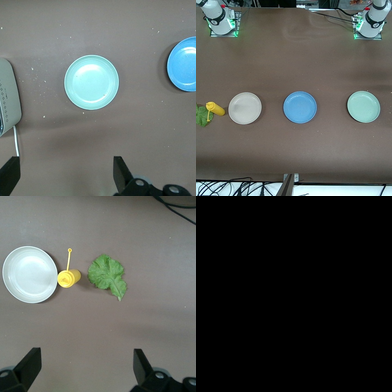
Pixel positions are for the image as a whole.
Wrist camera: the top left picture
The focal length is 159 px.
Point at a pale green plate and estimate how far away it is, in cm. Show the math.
Pixel: (92, 81)
Endpoints: (91, 55), (91, 110)
Apparent span = 110 - 55 = 55 px
Real span ~ 19.9 cm
Distance from the camera = focal length * real span / apparent span = 159 * 19.9 / 55 = 57.5 cm
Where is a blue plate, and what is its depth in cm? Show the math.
Pixel: (189, 63)
Endpoints: (186, 38), (186, 91)
Apparent span = 91 - 38 = 53 px
Real span ~ 19.2 cm
Distance from the camera = focal length * real span / apparent span = 159 * 19.2 / 53 = 57.6 cm
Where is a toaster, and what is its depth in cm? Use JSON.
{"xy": [7, 96], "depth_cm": 47.6}
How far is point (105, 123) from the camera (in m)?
0.620
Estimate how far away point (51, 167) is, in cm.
64.0
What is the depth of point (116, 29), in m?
0.573
